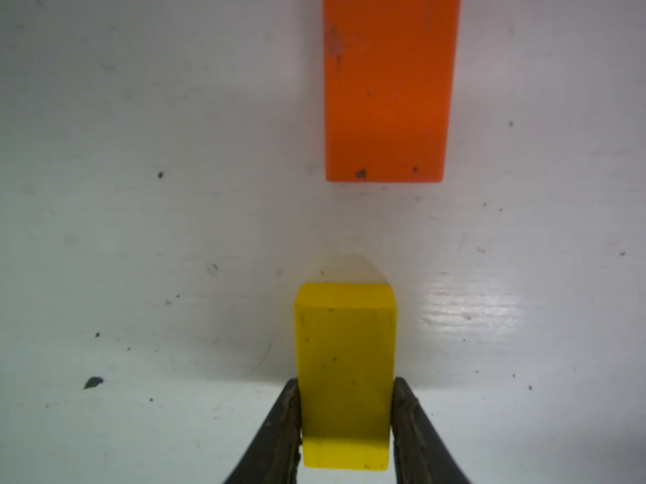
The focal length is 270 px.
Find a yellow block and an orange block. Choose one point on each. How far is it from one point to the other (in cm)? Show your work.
Yellow block: at (345, 315), depth: about 7.9 cm
Orange block: at (391, 41), depth: about 6.0 cm
Offset in the image plane: about 6.3 cm
Depth offset = 7.9 - 6.0 = 1.9 cm
Distance = sqrt(offset in the image plane^2 + depth offset^2) = sqrt(6.3^2 + 1.9^2) = 6.6 cm
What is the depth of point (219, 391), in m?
0.11
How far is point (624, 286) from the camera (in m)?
0.09
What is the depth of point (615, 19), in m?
0.07
